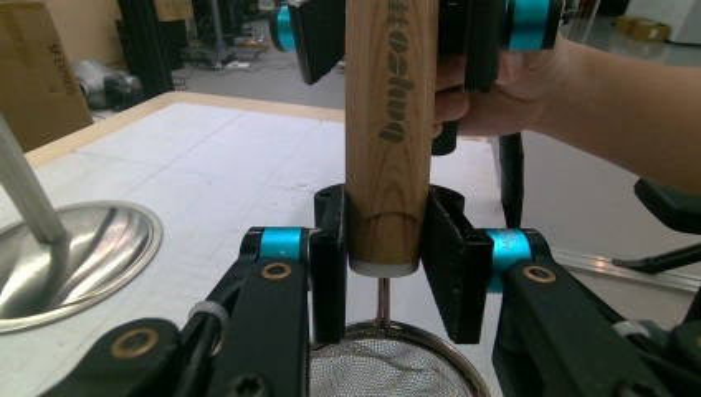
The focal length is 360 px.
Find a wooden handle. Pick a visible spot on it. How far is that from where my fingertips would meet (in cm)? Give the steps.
Where the fingertips would meet: at (381, 222), depth ~ 11.4 cm
Wooden handle: at (397, 40), depth ~ 7.8 cm
Forward = object depth - fingertip depth = 7.8 - 11.4 = -3.6 cm
Right of the fingertips ~ 0.1 cm
Down from the fingertips ~ -4.2 cm
Straight-line distance = sqrt(forward**2 + right**2 + down**2) = sqrt((-3.6)**2 + 0.1**2 + (-4.2)**2) = 5.5 cm
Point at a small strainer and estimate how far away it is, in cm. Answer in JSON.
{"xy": [391, 359], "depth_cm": 9.2}
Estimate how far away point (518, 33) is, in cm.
12.1
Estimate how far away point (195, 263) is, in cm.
28.8
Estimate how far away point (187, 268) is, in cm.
28.3
